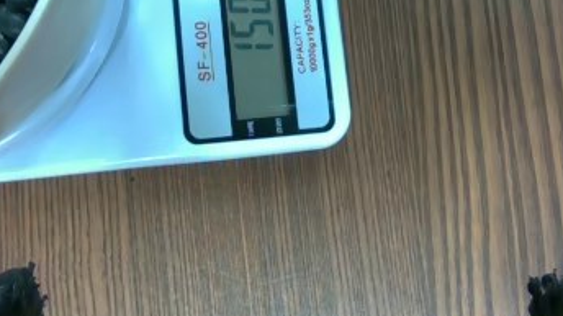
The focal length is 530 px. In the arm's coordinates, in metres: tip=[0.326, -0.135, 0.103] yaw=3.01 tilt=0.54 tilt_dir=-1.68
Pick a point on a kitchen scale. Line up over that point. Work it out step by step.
Kitchen scale: pixel (207, 81)
Where the gripper would land: (303, 221)
Offset right in the image ≈ -0.035 m
Offset up in the image ≈ 0.053 m
Image right, in the arm's axes = (cos(yaw), sin(yaw)) = (cos(3.01), sin(3.01)) = (-0.991, 0.131)
Image up, in the arm's axes = (-sin(yaw), cos(yaw)) = (-0.131, -0.991)
Move = offset right · image right + offset up · image up = -0.035 · (-0.991, 0.131) + 0.053 · (-0.131, -0.991) = (0.028, -0.057) m
Target = tip + move = (0.326, -0.135) + (0.028, -0.057) = (0.354, -0.192) m
Distance to move = √(0.028² + (-0.057)²) = 0.064 m
Lined up before the move (within 0.02 m)? 0.064 ≥ 0.02, so no
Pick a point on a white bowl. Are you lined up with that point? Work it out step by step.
White bowl: pixel (31, 84)
Where the gripper would land: (303, 221)
Offset right in the image ≈ -0.066 m
Offset up in the image ≈ 0.043 m
Image right, in the arm's axes = (cos(yaw), sin(yaw)) = (cos(3.01), sin(3.01)) = (-0.991, 0.131)
Image up, in the arm's axes = (-sin(yaw), cos(yaw)) = (-0.131, -0.991)
Move = offset right · image right + offset up · image up = -0.066 · (-0.991, 0.131) + 0.043 · (-0.131, -0.991) = (0.060, -0.051) m
Target = tip + move = (0.326, -0.135) + (0.060, -0.051) = (0.386, -0.186) m
Distance to move = √(0.060² + (-0.051)²) = 0.079 m
Lined up (within 0.02 m)? 0.079 ≥ 0.02, so no
